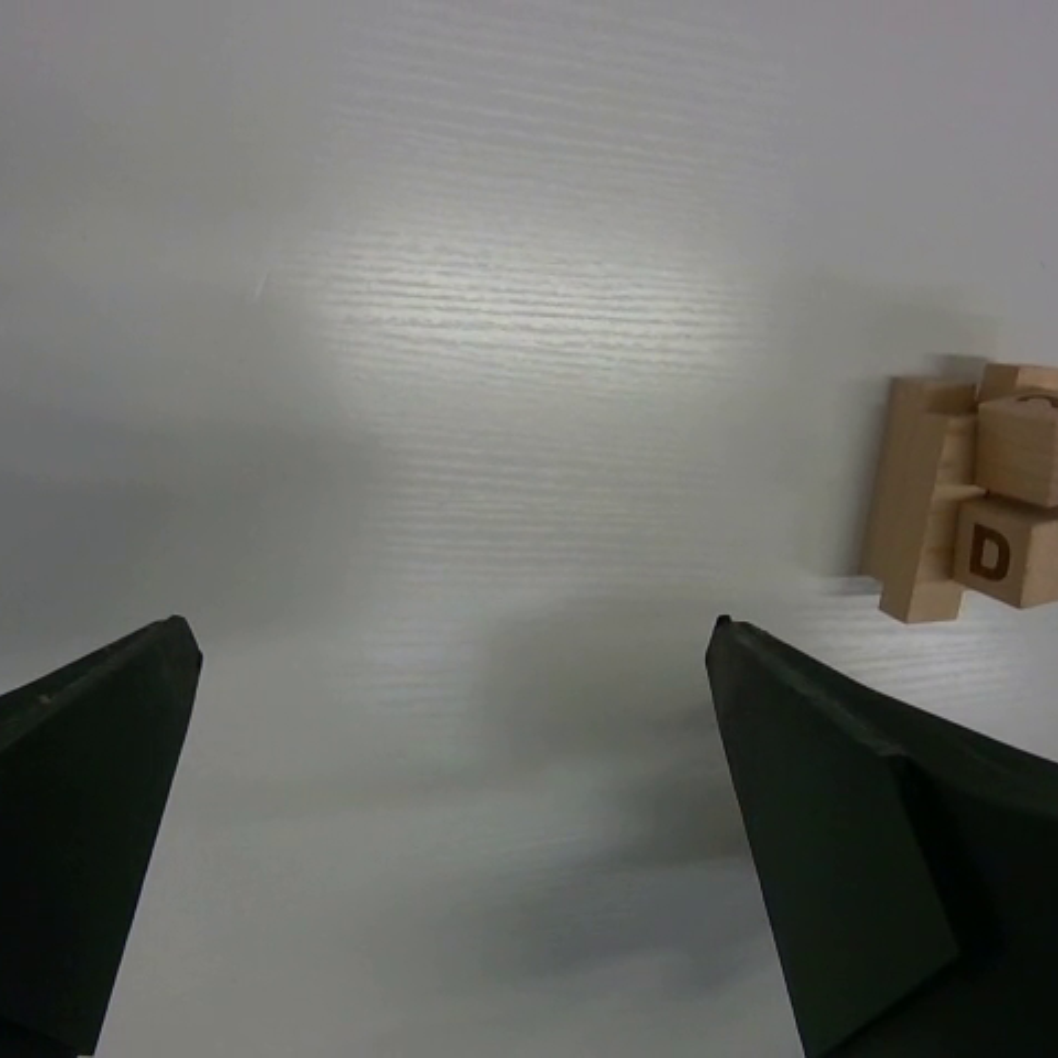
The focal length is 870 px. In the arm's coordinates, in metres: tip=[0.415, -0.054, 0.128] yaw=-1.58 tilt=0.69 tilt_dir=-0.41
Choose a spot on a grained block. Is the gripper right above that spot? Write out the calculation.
Grained block: pixel (1030, 556)
Spot straight below the gripper: (339, 502)
Offset right in the picture ≈ 0.211 m
Offset up in the picture ≈ -0.021 m
Picture right, in the arm's axes = (cos(yaw), sin(yaw)) = (cos(-1.58), sin(-1.58)) = (-0.009, -1.000)
Picture up, in the arm's axes = (-sin(yaw), cos(yaw)) = (1.000, -0.009)
Move = offset right * picture right + offset up * picture up = 0.211 * (-0.009, -1.000) + (-0.021) * (1.000, -0.009) = (-0.023, -0.211) m
Goal = tip + move = (0.415, -0.054) + (-0.023, -0.211) = (0.392, -0.265) m
Length of the move = sqrt((-0.023)^2 + (-0.211)^2) = 0.212 m
Lined up (within 0.02 m)? 0.212 >= 0.02, so no
